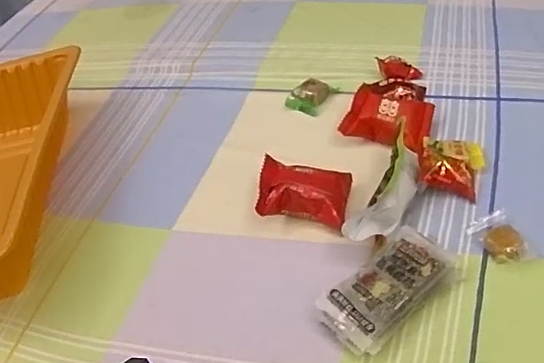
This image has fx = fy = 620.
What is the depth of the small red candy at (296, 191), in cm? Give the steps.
True span ≈ 6.1 cm
Endpoints: (259, 184), (346, 202)
Apparent span = √((346 - 259)² + (202 - 184)²) = 89 px
Depth = focal length · true span / apparent span = 620 · 6.1 / 89 = 42.5 cm
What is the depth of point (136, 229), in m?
0.43
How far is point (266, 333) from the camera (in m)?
0.36
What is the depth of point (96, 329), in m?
0.37
